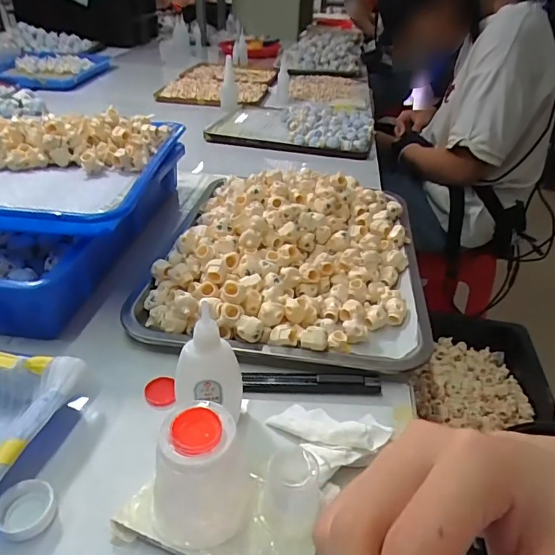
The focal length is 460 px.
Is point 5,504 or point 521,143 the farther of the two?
point 521,143

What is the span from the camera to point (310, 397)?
13.57 inches

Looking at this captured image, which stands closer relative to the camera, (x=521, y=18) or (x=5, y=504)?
(x=5, y=504)

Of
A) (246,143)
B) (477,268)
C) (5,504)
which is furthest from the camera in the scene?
(477,268)

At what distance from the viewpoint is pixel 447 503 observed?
0.13m

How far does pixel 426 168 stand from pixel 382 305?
0.73 meters

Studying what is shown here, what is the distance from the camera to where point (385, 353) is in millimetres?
389

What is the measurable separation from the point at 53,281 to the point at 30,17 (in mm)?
1469

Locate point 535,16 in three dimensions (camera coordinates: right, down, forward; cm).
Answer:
(49.7, -50.2, 89.0)

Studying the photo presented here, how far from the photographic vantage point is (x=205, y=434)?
0.23 m

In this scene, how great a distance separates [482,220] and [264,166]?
0.53 m

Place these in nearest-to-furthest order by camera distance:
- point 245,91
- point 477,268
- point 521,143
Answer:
point 521,143 → point 245,91 → point 477,268

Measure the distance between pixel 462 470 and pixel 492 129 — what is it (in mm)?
887

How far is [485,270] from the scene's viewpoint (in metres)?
1.15

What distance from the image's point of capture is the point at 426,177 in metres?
1.05

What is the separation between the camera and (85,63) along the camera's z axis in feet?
3.88

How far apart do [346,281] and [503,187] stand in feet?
2.34

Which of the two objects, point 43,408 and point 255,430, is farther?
point 255,430

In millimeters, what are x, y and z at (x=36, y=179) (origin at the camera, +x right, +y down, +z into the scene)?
(-249, -101, 477)

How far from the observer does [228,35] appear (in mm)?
1607

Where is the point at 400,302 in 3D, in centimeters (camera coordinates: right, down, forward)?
(10.9, 2.3, 41.0)

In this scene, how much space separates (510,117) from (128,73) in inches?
37.10

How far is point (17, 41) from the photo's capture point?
1.27 m
